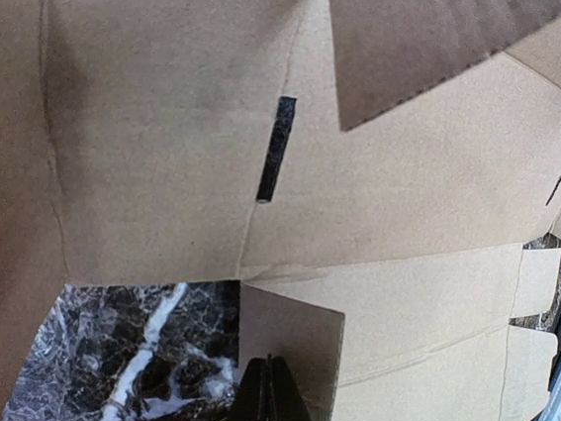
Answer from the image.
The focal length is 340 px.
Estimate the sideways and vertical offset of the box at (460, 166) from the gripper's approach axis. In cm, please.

Right 7.3 cm, up 5.0 cm

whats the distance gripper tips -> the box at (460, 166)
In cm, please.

Approximately 9.8 cm

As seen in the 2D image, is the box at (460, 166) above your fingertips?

Yes

